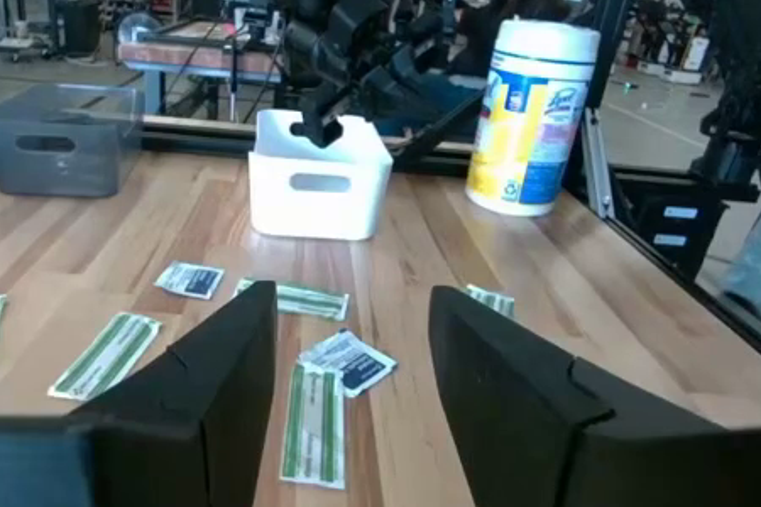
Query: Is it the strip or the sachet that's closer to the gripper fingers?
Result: strip
